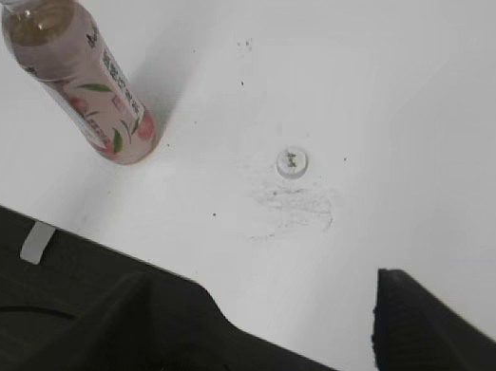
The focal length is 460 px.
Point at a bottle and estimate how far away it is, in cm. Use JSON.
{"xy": [52, 37], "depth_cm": 31.9}
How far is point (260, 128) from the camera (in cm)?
48.2
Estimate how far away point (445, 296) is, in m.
0.410
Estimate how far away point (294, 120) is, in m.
0.482
